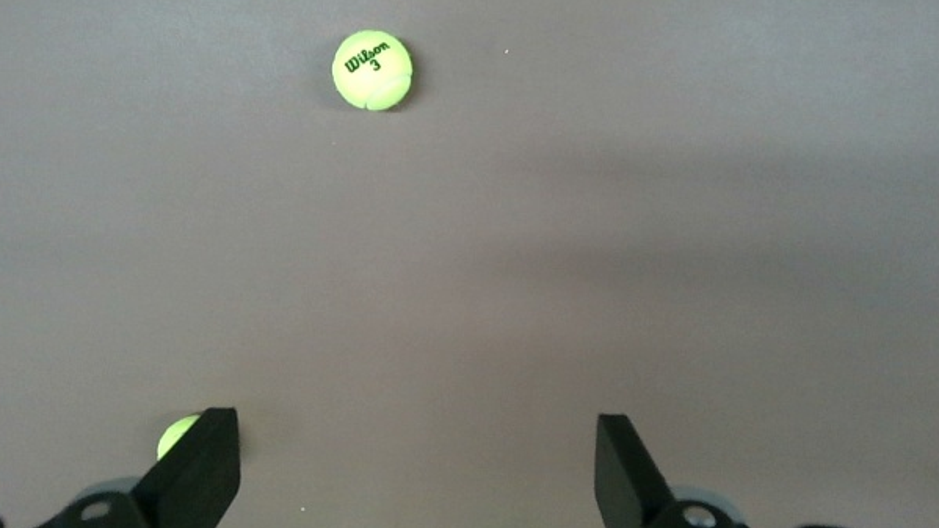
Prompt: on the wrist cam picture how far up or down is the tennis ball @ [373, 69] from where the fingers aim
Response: up by 15.5 cm

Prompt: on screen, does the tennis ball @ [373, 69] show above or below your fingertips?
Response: above

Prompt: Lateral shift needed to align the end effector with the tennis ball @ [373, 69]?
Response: left by 5.9 cm

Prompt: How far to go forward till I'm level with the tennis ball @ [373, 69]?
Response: 35.6 cm

